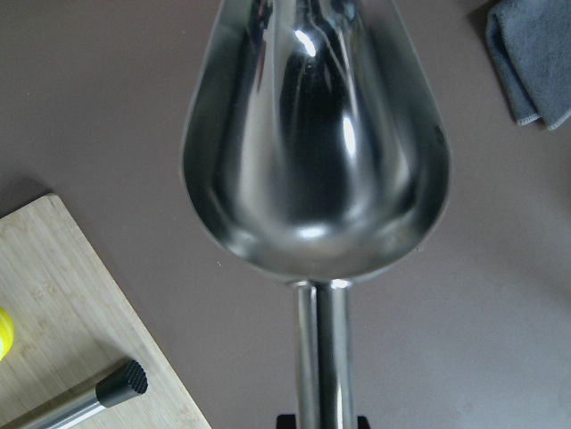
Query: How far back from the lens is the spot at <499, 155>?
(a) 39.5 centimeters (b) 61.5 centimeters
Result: a
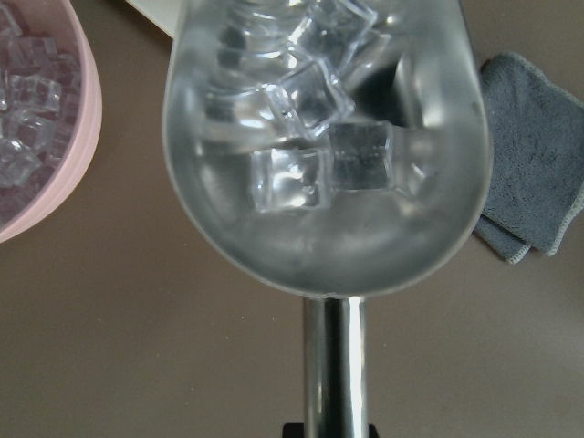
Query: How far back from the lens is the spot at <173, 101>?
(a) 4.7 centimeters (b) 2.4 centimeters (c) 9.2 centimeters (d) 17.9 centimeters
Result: d
